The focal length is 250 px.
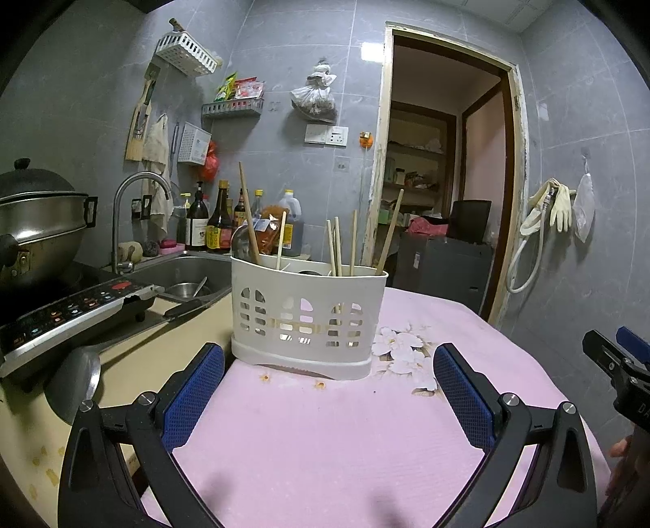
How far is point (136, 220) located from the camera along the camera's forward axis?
2.065ft

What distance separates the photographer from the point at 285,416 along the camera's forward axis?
208 millimetres

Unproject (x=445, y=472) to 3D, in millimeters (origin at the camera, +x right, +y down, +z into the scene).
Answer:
(100, 167, 141)

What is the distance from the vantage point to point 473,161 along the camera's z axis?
1.63 meters

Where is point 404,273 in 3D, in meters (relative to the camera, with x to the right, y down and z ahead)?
(0.532, -0.006, 1.649)

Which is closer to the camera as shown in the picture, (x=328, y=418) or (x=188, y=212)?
(x=328, y=418)

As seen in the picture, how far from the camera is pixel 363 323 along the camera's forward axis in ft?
0.89

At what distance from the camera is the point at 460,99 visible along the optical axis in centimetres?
169.5

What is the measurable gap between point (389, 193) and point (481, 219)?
1000 mm

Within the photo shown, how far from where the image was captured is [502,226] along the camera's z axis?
1014 millimetres

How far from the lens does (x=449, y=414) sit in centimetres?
21.8

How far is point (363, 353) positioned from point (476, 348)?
23.9 centimetres

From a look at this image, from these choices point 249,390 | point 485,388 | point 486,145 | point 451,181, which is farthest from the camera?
point 451,181

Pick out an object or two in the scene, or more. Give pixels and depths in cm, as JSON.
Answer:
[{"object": "white utensil holder", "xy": [309, 321], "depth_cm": 26.7}, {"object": "pink tablecloth", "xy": [325, 439], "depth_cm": 18.4}, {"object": "sink", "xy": [183, 272], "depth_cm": 76.3}]

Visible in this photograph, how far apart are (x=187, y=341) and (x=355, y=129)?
3.142 feet

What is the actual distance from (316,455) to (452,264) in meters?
1.41

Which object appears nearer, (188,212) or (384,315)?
(384,315)

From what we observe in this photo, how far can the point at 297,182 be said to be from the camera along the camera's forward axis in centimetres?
96.0
